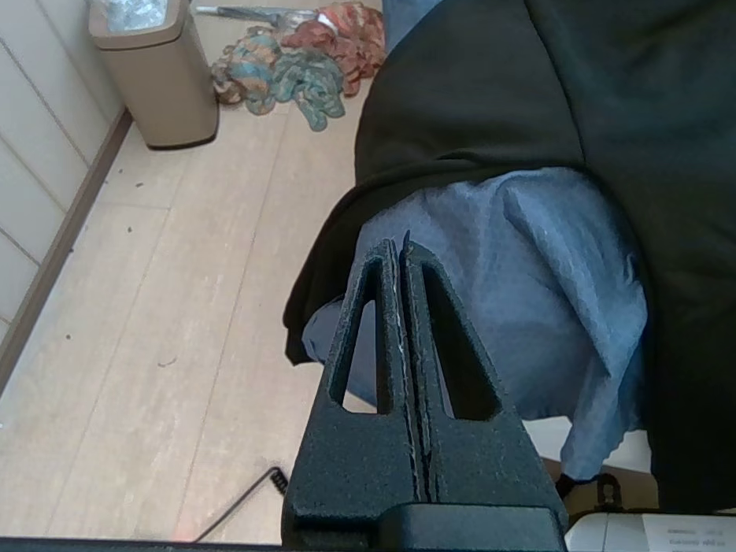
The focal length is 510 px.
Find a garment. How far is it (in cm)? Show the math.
Location: (520, 231)
Edge pixels: (442, 188), (638, 389)
Apparent span = √((638 - 442)² + (389 - 188)²) = 281 px
Physical span ≈ 19.7 cm
Distance from the camera = focal length · physical span / apparent span = 510 · 19.7 / 281 = 35.8 cm
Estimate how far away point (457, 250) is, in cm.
34.4
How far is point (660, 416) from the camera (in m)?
0.36
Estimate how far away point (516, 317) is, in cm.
32.7
